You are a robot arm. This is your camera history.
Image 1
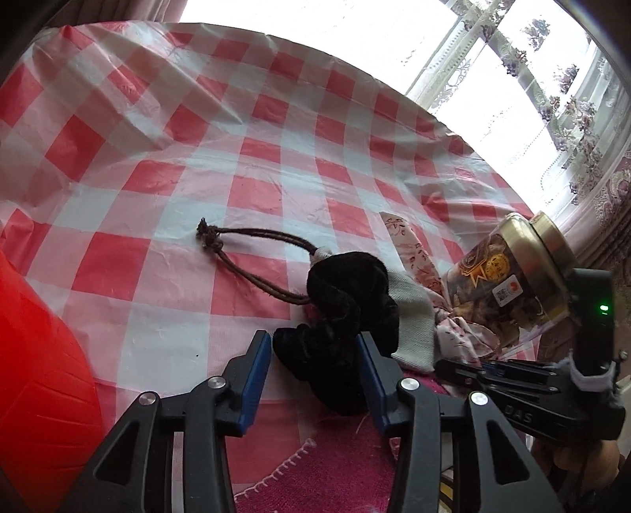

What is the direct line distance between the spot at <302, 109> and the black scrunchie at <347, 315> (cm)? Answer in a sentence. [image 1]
The distance separating the spot at <302, 109> and the black scrunchie at <347, 315> is roughly 38.4 centimeters.

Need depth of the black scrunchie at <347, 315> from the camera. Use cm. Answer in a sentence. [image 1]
Seen from the camera, the black scrunchie at <347, 315> lies at a depth of 13.2 centimeters.

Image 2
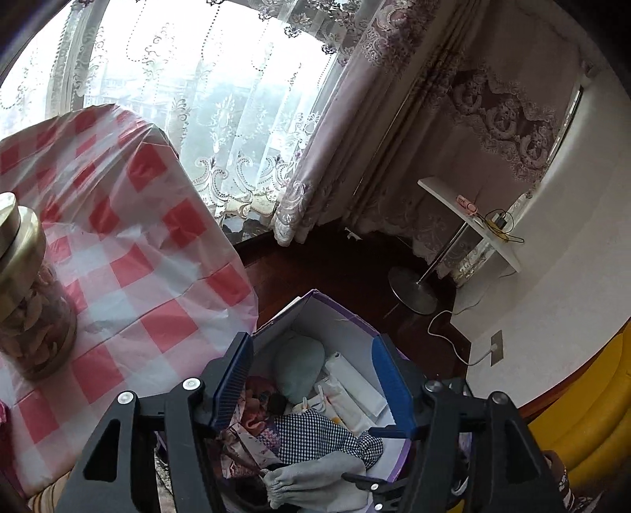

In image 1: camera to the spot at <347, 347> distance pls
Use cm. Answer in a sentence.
The photo places the spot at <347, 347> at a depth of 12.5 centimeters.

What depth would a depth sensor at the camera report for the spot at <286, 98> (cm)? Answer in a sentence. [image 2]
Looking through the camera, the spot at <286, 98> is about 79.8 centimeters away.

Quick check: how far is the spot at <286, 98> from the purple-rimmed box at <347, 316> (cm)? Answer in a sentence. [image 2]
The spot at <286, 98> and the purple-rimmed box at <347, 316> sit about 89.6 centimeters from each other.

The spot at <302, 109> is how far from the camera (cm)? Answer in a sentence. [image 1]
Judging by eye, the spot at <302, 109> is 35.8 centimeters from the camera.

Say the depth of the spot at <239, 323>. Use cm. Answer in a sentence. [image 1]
The spot at <239, 323> appears at a camera distance of 15.3 centimeters.

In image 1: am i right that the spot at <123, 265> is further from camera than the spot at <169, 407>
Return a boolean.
true

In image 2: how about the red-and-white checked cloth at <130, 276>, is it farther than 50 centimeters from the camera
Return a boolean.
false

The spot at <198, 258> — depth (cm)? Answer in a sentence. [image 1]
The z-distance from the camera to the spot at <198, 258> is 16.8 centimeters.

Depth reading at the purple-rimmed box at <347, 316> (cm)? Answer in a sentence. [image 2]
The distance from the camera to the purple-rimmed box at <347, 316> is 37.0 centimeters.

